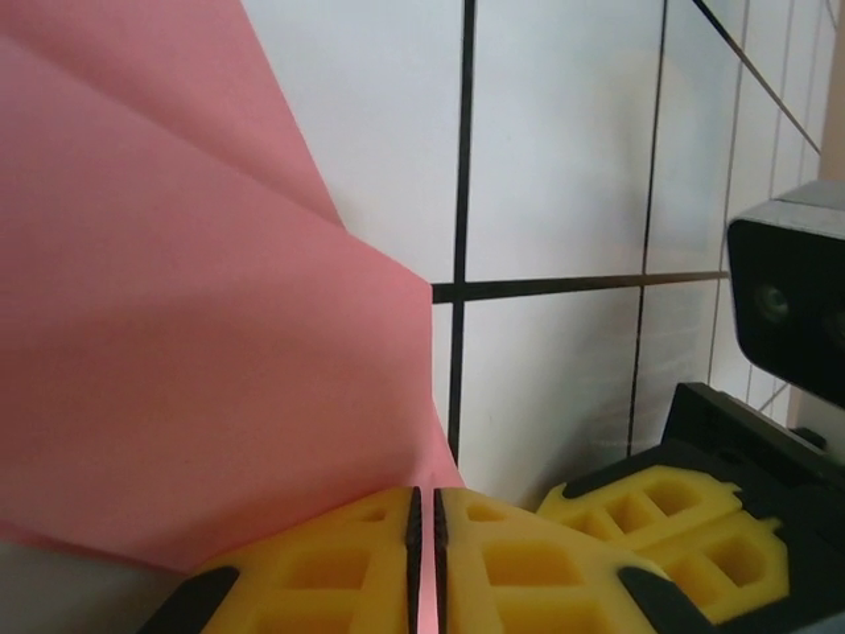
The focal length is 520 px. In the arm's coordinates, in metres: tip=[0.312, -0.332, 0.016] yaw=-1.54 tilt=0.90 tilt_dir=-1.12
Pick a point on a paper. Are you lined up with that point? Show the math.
Paper: at (198, 330)
Spot straight below the gripper: (398, 497)
Error right in the image ≈ -0.039 m
Error up in the image ≈ 0.036 m
Image right, in the arm's axes = (cos(yaw), sin(yaw)) = (cos(-1.54), sin(-1.54)) = (0.031, -1.000)
Image up, in the arm's axes = (-sin(yaw), cos(yaw)) = (1.000, 0.031)
Move = error right × image right + error up × image up = -0.039 × (0.031, -1.000) + 0.036 × (1.000, 0.031) = (0.035, 0.040) m
Goal = tip + move = (0.312, -0.332) + (0.035, 0.040) = (0.347, -0.292) m
Length of the move = √(0.035² + 0.040²) = 0.053 m
Lined up (within 0.02 m)? 0.053 ≥ 0.02, so no
